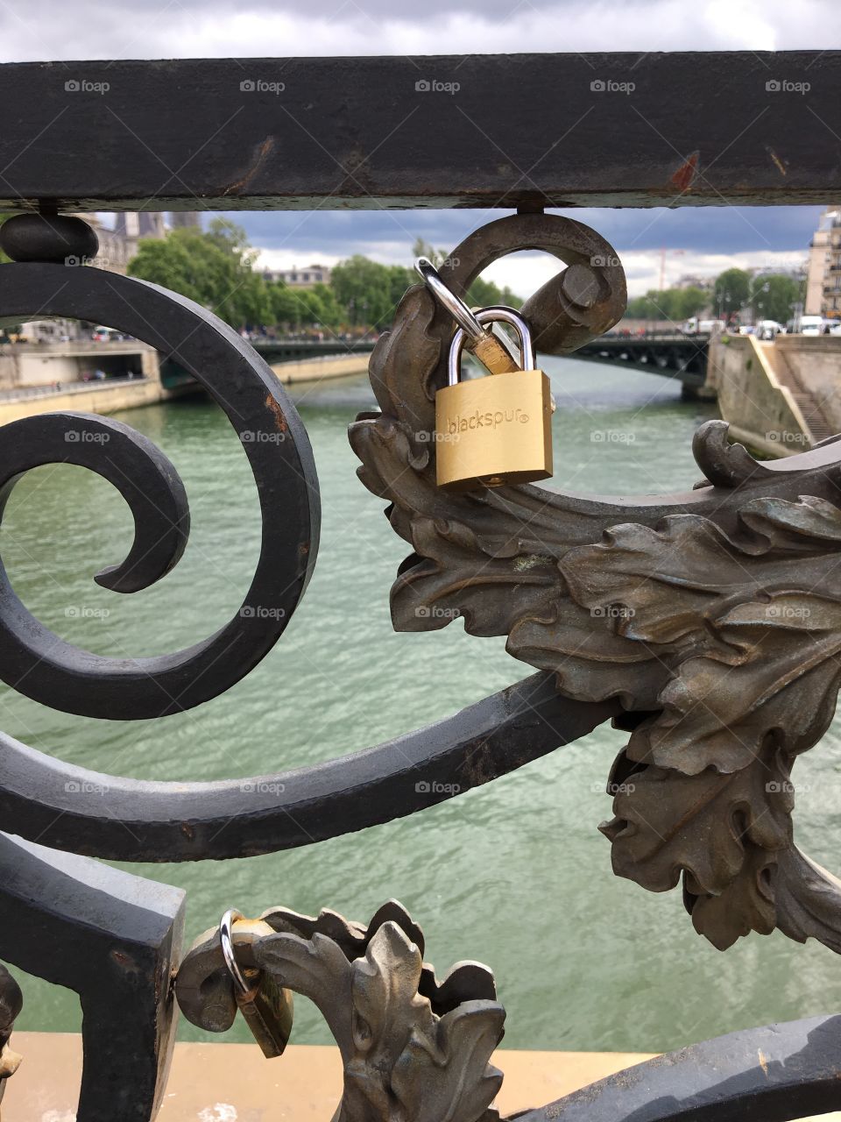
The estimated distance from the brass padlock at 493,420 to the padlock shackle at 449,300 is 5.0 cm.
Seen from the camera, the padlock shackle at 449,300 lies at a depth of 63.2 cm.
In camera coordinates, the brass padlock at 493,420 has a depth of 63.2 cm.
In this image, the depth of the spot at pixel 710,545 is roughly 63.4 cm.
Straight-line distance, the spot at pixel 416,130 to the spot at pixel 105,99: 12.2 cm.
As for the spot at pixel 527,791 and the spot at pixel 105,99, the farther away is the spot at pixel 527,791.
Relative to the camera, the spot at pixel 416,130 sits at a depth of 63.1 cm.
